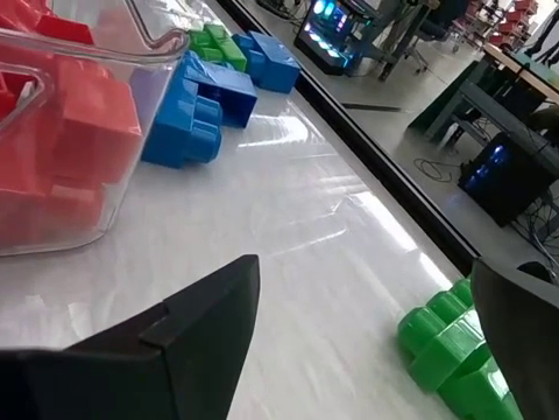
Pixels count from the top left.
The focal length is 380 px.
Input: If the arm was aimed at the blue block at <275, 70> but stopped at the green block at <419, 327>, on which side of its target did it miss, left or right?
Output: Right
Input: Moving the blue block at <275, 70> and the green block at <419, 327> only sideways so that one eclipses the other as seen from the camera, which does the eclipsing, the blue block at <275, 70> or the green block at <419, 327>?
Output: The green block
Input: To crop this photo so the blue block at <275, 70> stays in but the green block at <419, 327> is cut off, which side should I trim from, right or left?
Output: Right
